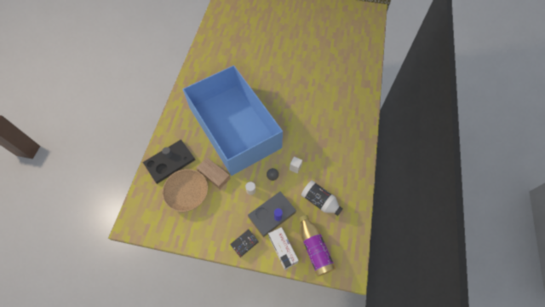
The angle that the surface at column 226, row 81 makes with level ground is 90 deg.
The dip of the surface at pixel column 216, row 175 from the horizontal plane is 0 deg.
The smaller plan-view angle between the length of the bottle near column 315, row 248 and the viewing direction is 20 deg.
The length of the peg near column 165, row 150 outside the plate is 3 cm.
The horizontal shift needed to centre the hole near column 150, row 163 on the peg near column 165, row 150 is 7 cm.
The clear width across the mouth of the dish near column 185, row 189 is 14 cm.
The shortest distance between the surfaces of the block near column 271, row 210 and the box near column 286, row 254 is 1 cm.
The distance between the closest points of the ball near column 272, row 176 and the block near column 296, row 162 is 4 cm.
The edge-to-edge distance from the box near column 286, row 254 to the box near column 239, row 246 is 4 cm.
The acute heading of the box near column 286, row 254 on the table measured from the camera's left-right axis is 64 deg.
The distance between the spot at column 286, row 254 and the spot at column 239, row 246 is 15 cm.
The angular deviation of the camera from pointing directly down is 28 deg.
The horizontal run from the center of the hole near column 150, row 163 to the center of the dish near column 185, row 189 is 17 cm.
